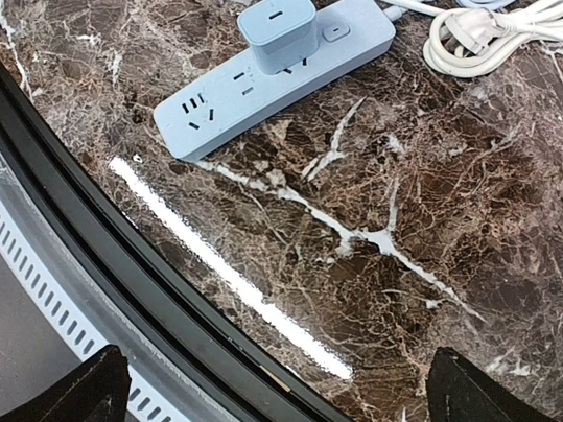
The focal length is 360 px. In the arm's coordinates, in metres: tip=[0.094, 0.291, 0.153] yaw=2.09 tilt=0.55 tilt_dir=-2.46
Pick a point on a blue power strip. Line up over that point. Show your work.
Blue power strip: at (233, 96)
Going straight down, the gripper lands at: (301, 288)
Gap right in the picture ≈ -0.041 m
Gap up in the picture ≈ 0.126 m
Picture right, in the arm's axes = (cos(yaw), sin(yaw)) = (cos(2.09), sin(2.09)) = (-0.496, 0.868)
Picture up, in the arm's axes = (-sin(yaw), cos(yaw)) = (-0.868, -0.496)
Move = gap right × picture right + gap up × picture up = -0.041 × (-0.496, 0.868) + 0.126 × (-0.868, -0.496) = (-0.089, -0.098) m
Target = tip + move = (0.094, 0.291) + (-0.089, -0.098) = (0.005, 0.193) m
Distance to move = √((-0.089)² + (-0.098)²) = 0.132 m
Lined up to begin with (within 0.02 m)? 0.132 ≥ 0.02, so no
